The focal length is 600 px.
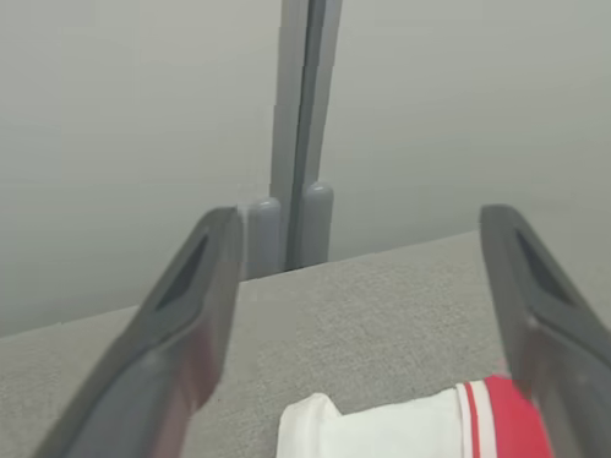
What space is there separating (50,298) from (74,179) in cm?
14.6

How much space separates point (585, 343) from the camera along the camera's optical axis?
0.243 feet

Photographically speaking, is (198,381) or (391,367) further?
(391,367)

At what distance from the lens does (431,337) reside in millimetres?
375

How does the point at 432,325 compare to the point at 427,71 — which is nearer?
the point at 432,325

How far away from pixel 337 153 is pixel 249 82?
159 millimetres

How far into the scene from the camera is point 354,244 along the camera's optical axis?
2.729ft

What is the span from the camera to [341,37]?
0.620 metres

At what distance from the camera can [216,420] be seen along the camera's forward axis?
32.3 cm

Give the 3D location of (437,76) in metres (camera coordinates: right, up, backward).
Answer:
(0.158, 0.179, -0.701)

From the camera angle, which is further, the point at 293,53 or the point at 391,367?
the point at 293,53

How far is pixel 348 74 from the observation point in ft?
2.142

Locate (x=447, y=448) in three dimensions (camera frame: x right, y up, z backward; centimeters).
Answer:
(6.8, -10.4, -29.8)

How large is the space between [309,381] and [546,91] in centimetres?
61.3

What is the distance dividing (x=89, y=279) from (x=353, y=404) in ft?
1.419

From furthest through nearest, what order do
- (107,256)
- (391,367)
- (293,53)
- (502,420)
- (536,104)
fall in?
(536,104), (107,256), (293,53), (391,367), (502,420)

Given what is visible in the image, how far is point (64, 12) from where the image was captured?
49.6 cm

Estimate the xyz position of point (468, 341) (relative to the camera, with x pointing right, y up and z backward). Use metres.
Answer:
(0.100, -0.069, -0.374)

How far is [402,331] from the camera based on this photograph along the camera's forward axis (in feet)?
1.243

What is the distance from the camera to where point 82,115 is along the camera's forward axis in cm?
56.0

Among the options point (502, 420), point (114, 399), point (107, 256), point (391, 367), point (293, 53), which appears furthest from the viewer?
point (107, 256)

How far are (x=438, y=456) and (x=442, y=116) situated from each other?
20.69 inches
